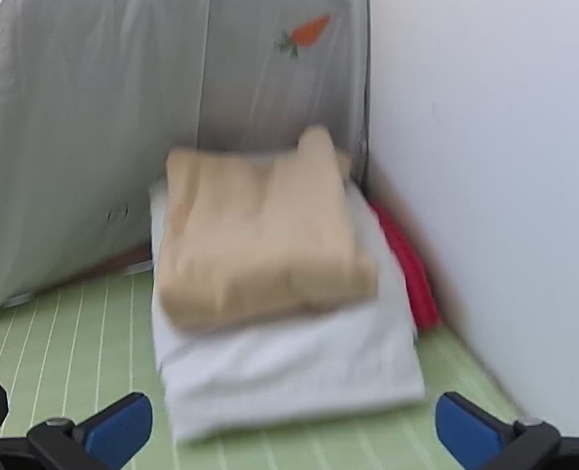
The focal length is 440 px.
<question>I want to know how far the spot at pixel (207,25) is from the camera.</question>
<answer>18.0 inches</answer>
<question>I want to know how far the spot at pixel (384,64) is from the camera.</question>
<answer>18.6 inches</answer>
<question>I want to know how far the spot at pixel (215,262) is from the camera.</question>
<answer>15.9 inches</answer>
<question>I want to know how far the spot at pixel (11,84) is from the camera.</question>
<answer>16.0 inches</answer>
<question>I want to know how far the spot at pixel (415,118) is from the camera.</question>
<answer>16.9 inches</answer>
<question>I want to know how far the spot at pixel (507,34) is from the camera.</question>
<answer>11.2 inches</answer>
